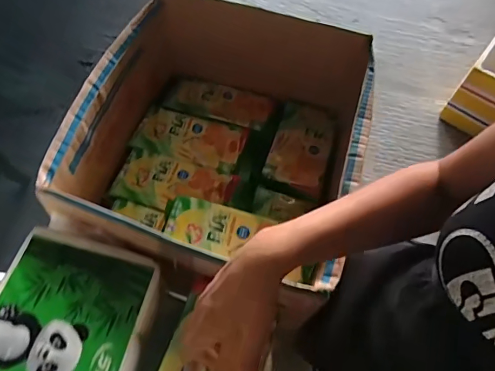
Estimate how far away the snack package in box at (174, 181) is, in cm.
72.3
